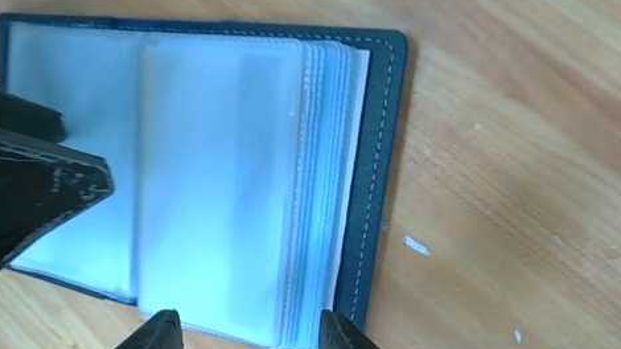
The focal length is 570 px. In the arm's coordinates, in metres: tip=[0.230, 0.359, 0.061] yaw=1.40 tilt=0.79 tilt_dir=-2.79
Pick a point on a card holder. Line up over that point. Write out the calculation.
Card holder: at (249, 232)
Where the gripper would land: (288, 286)
Error right in the picture ~ -0.014 m
Error up in the picture ~ 0.017 m
Picture right, in the arm's axes = (cos(yaw), sin(yaw)) = (cos(1.40), sin(1.40)) = (0.170, 0.985)
Picture up, in the arm's axes = (-sin(yaw), cos(yaw)) = (-0.985, 0.170)
Move = error right * picture right + error up * picture up = -0.014 * (0.170, 0.985) + 0.017 * (-0.985, 0.170) = (-0.019, -0.011) m
Target = tip + move = (0.230, 0.359) + (-0.019, -0.011) = (0.211, 0.348) m
Length of the move = sqrt((-0.019)**2 + (-0.011)**2) = 0.022 m
Already lined up (within 0.02 m)? 0.022 >= 0.02, so no
